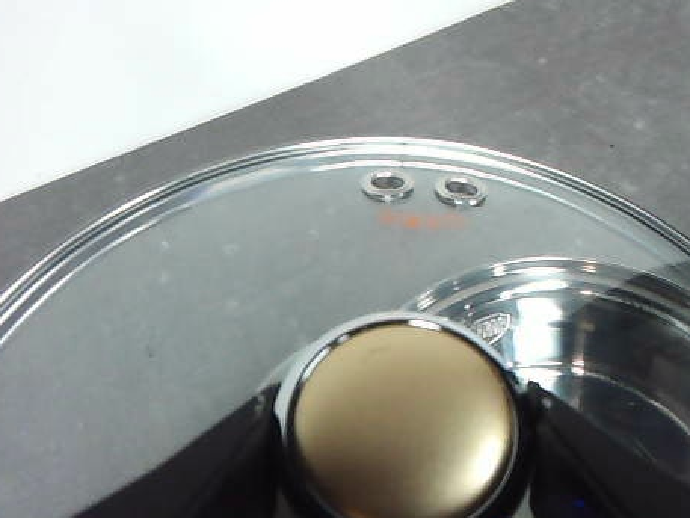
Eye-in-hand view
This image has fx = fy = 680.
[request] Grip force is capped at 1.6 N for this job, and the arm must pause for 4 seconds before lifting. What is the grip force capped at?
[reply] 1.6 N
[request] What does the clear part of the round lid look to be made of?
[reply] It looks like it is made of transparent glass.
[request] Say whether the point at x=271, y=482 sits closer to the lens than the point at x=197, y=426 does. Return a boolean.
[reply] True
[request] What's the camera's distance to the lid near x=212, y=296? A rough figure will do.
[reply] The camera is 17 cm from the lid near x=212, y=296.
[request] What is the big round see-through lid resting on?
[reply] The lid is resting on a dark grey surface.
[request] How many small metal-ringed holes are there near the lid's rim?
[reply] Two holes
